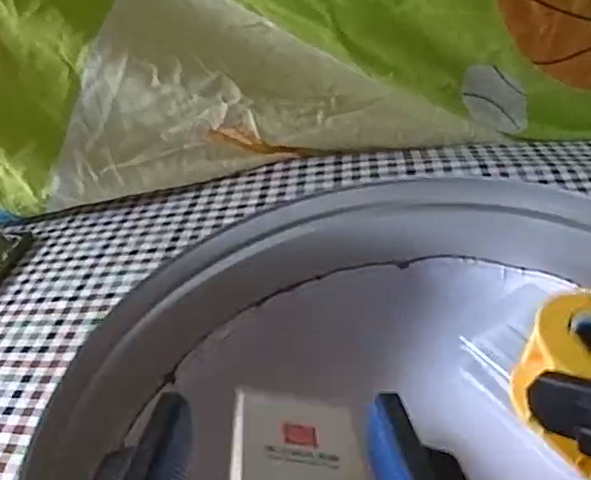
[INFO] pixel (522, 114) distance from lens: 0.395 meters
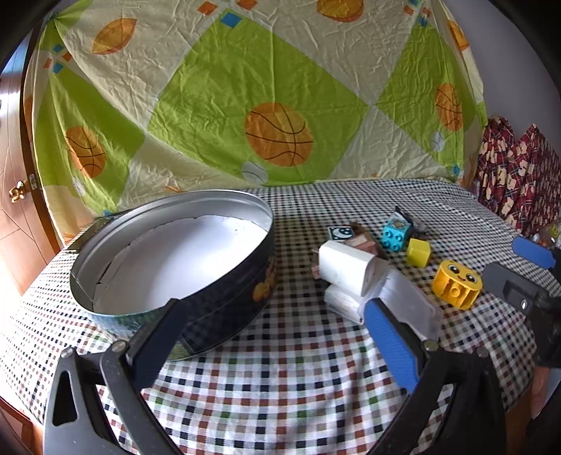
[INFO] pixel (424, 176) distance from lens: 0.508 meters
